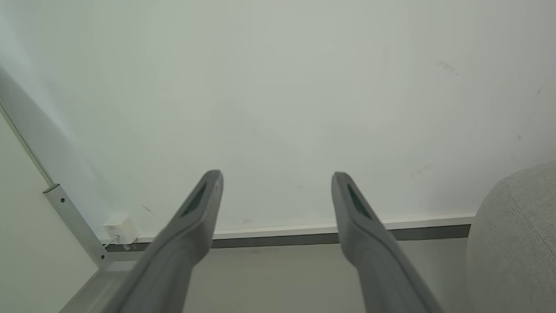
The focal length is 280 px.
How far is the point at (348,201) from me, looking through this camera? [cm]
9.4 cm.

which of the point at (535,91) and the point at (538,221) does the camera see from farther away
The point at (535,91).

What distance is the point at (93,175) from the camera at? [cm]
92.4 cm.

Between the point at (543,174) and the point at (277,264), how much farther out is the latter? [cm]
46.8 cm.

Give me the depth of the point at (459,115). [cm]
55.9 cm.

